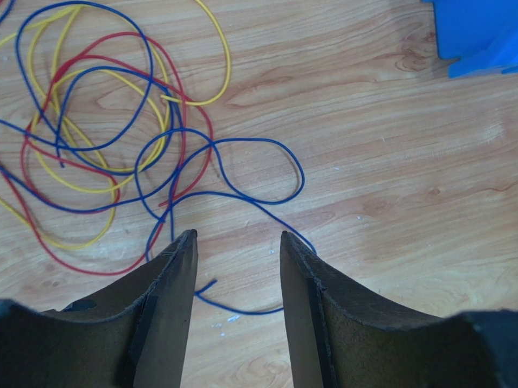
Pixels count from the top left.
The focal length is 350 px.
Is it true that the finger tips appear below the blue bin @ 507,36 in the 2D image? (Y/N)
Y
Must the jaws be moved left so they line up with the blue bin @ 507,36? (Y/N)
N
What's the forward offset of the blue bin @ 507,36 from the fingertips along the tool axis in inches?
4
